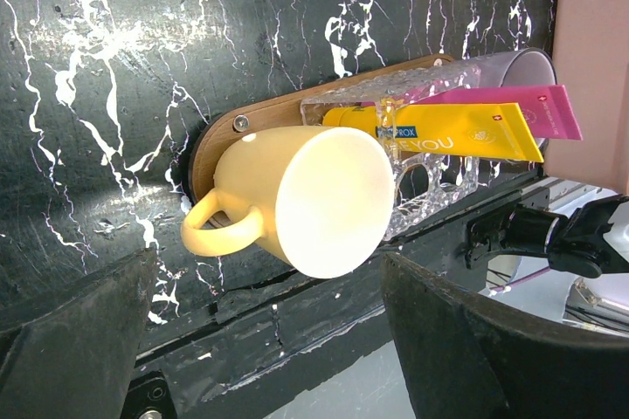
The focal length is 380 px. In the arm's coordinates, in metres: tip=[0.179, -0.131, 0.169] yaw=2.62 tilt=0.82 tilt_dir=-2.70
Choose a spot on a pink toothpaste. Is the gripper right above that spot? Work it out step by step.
Pink toothpaste: at (542, 100)
Going straight down, the gripper lands at: (229, 236)
Offset right in the picture ≈ 0.161 m
Offset up in the picture ≈ 0.065 m
Picture right, in the arm's axes = (cos(yaw), sin(yaw)) = (cos(2.62), sin(2.62)) = (-0.867, 0.498)
Picture up, in the arm's axes = (-sin(yaw), cos(yaw)) = (-0.498, -0.867)
Move = offset right × picture right + offset up × picture up = 0.161 × (-0.867, 0.498) + 0.065 × (-0.498, -0.867) = (-0.172, 0.024) m
Target = tip + move = (0.179, -0.131) + (-0.172, 0.024) = (0.007, -0.107) m
Length of the move = √((-0.172)² + 0.024²) = 0.174 m
Lined up (within 0.02 m)? 0.174 ≥ 0.02, so no
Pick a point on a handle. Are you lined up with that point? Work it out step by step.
Handle: at (218, 242)
Going straight down, the gripper lands at: (229, 236)
Offset right in the picture ≈ -0.004 m
Offset up in the picture ≈ -0.002 m
Picture right, in the arm's axes = (cos(yaw), sin(yaw)) = (cos(2.62), sin(2.62)) = (-0.867, 0.498)
Picture up, in the arm's axes = (-sin(yaw), cos(yaw)) = (-0.498, -0.867)
Move = offset right × picture right + offset up × picture up = -0.004 × (-0.867, 0.498) + (-0.002) × (-0.498, -0.867) = (0.004, 0.000) m
Target = tip + move = (0.179, -0.131) + (0.004, 0.000) = (0.183, -0.131) m
Length of the move = √(0.004² + 0.000²) = 0.004 m
Lined up (within 0.02 m)? 0.004 < 0.02, so yes
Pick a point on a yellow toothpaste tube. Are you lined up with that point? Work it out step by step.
Yellow toothpaste tube: at (481, 130)
Going straight down, the gripper lands at: (229, 236)
Offset right in the picture ≈ 0.128 m
Offset up in the picture ≈ 0.049 m
Picture right, in the arm's axes = (cos(yaw), sin(yaw)) = (cos(2.62), sin(2.62)) = (-0.867, 0.498)
Picture up, in the arm's axes = (-sin(yaw), cos(yaw)) = (-0.498, -0.867)
Move = offset right × picture right + offset up × picture up = 0.128 × (-0.867, 0.498) + 0.049 × (-0.498, -0.867) = (-0.135, 0.021) m
Target = tip + move = (0.179, -0.131) + (-0.135, 0.021) = (0.044, -0.110) m
Length of the move = √((-0.135)² + 0.021²) = 0.137 m
Lined up (within 0.02 m)? 0.137 ≥ 0.02, so no
